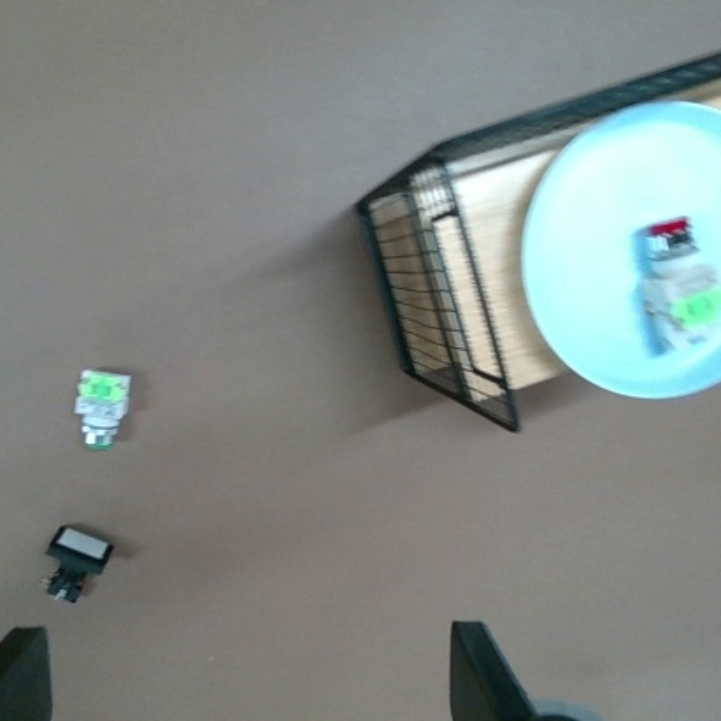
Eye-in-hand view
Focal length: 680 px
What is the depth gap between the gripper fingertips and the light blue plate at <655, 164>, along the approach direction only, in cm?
28.6 centimeters

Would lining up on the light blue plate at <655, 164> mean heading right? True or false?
true

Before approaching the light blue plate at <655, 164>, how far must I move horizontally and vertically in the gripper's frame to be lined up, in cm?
right by 24.0 centimeters and up by 17.8 centimeters

